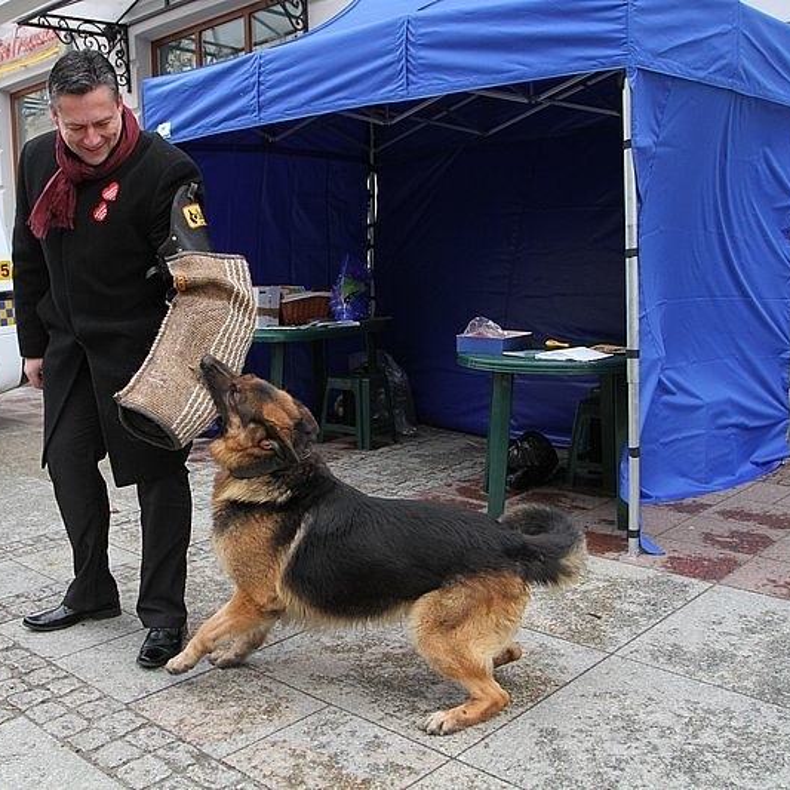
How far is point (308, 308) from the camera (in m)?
7.43
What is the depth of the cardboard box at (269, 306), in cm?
724.6
